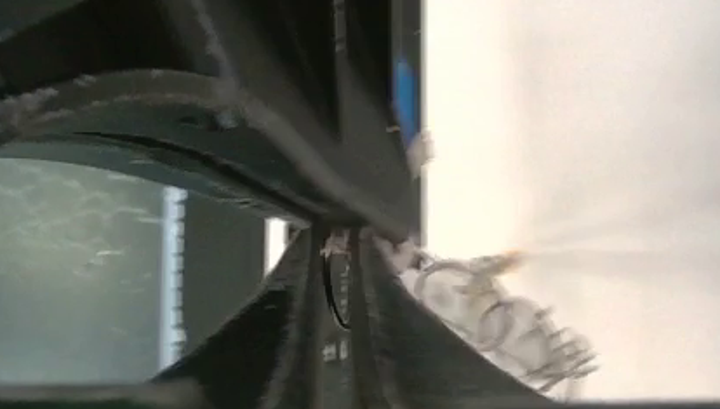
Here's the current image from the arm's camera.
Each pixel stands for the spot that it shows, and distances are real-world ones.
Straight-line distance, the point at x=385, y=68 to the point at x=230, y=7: 4.9 cm.
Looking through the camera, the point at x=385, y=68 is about 15.0 cm away.
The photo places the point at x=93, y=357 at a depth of 48.2 cm.
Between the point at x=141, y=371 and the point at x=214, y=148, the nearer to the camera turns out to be the point at x=214, y=148.
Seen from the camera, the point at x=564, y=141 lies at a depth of 41.8 cm.
